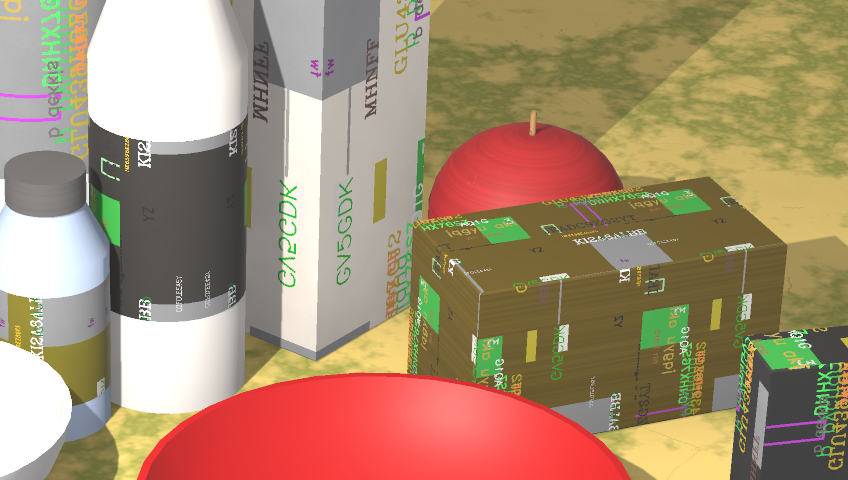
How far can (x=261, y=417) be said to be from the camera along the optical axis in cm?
110.6

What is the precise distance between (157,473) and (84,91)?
0.237 metres

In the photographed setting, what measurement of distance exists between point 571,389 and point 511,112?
0.306 meters

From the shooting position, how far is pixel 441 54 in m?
1.490

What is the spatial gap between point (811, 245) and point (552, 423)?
0.842ft

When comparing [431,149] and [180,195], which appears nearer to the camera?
[180,195]

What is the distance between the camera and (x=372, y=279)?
122.1 centimetres

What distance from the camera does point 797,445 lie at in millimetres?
1066

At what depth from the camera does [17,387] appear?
111.8 cm

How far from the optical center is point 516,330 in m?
1.126

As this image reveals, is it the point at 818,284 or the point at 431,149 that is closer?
the point at 818,284

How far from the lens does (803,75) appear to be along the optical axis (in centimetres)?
148.3

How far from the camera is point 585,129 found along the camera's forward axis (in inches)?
55.76

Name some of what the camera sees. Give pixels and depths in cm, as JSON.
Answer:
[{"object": "bottle", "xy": [57, 280], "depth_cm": 111.1}]

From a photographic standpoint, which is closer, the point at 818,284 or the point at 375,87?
the point at 375,87

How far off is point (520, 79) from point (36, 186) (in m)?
0.414

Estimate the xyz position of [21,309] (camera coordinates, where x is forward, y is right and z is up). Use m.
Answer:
(1.117, -0.148, -0.026)

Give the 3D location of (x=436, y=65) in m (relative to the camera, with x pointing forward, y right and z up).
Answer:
(1.478, 0.006, 0.085)
